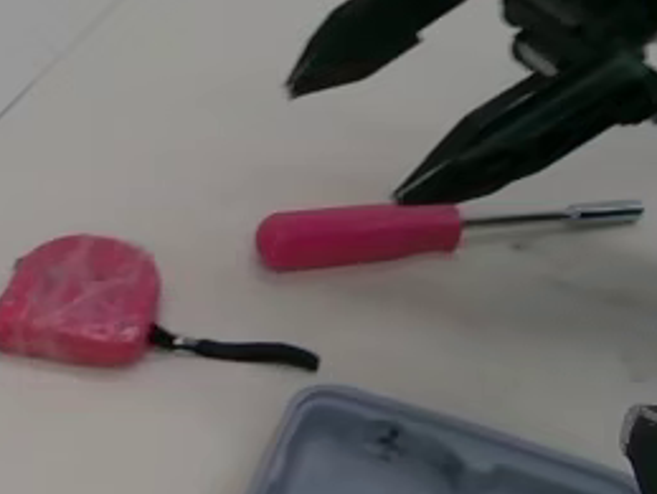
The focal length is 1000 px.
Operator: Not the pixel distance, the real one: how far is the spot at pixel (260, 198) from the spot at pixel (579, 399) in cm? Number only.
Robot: 15.9
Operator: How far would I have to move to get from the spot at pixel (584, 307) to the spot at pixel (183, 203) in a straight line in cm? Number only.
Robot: 17.0
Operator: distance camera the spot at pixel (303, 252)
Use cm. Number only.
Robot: 40.1
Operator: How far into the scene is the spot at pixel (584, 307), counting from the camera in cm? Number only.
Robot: 40.5
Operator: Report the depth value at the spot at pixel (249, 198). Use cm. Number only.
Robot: 43.9
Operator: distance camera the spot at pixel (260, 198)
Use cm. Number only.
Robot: 43.9
